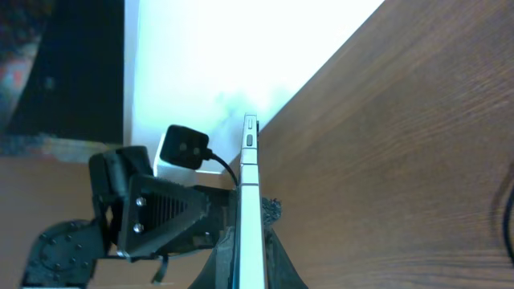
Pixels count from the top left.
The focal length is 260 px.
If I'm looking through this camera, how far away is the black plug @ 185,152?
11.4in
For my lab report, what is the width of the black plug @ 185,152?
2.2in
